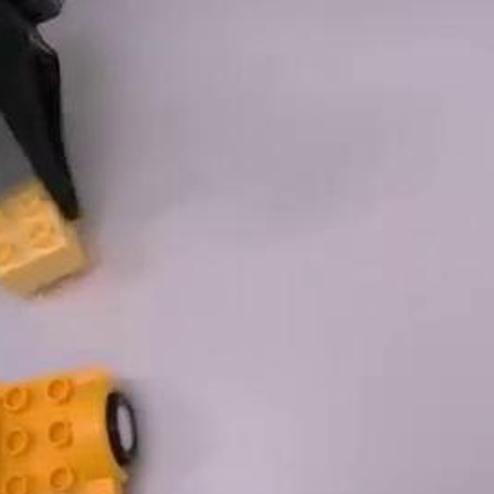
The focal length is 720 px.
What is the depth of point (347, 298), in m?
0.288
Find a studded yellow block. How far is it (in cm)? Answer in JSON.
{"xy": [33, 250], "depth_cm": 28.4}
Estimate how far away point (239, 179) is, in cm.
31.5
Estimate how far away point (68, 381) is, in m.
0.258
